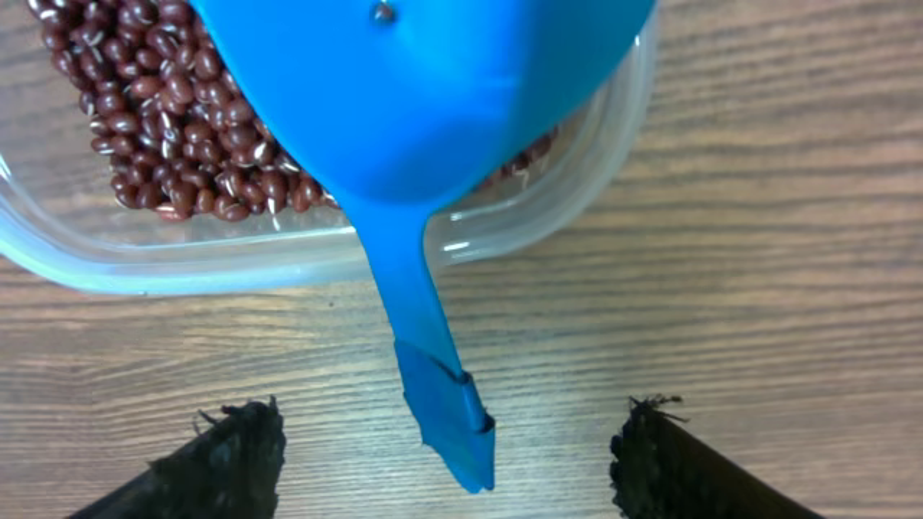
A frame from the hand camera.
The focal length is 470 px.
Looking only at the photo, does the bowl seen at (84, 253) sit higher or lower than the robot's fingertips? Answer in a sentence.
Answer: In the photo, the bowl seen at (84, 253) appears higher than the robot's fingertips.
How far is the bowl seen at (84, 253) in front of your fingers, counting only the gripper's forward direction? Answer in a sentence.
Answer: The axial distance from the jaws to the bowl seen at (84, 253) is 30 mm.
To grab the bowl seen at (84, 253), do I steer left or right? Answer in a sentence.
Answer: To reach the bowl seen at (84, 253), the hand has to go left.
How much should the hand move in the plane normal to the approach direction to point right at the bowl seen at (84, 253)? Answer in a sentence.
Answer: The alignment correction needed for the bowl seen at (84, 253) in the end effector's frame is 91 mm to the left and 25 mm up.
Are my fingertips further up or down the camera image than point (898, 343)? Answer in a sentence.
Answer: In the camera image, the fingertips appear further down.
